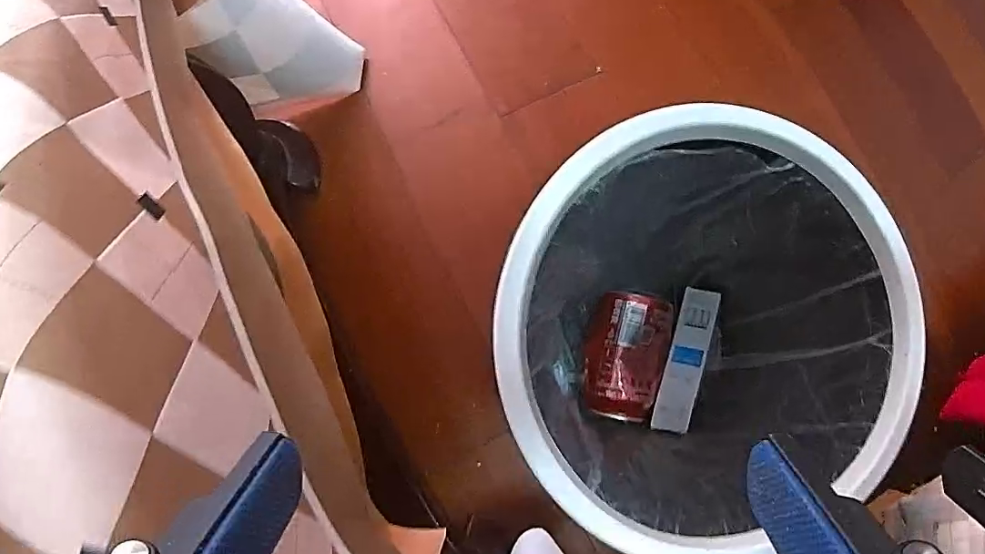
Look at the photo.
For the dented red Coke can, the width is 7.1 cm.
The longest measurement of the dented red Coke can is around 10.8 cm.
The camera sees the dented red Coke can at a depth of 46.4 cm.
